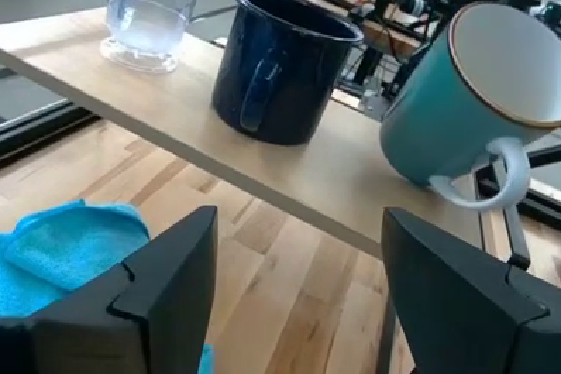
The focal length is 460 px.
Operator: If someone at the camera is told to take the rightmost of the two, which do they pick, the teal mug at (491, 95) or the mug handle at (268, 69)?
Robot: the teal mug
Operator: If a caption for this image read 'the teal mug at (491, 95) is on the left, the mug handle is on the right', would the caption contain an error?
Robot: yes
